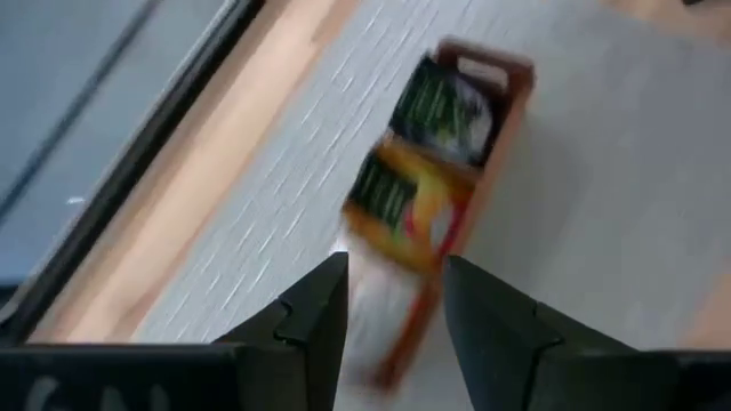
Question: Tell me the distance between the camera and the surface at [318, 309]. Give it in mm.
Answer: 69 millimeters.

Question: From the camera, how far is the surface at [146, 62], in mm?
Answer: 1581 millimeters.

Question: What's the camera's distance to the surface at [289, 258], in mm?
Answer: 325 millimeters.

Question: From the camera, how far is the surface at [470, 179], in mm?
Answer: 271 millimeters.

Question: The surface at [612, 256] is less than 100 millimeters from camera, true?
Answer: Nope.

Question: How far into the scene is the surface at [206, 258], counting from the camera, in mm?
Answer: 343 millimeters.

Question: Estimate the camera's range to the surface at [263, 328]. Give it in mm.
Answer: 62 millimeters.

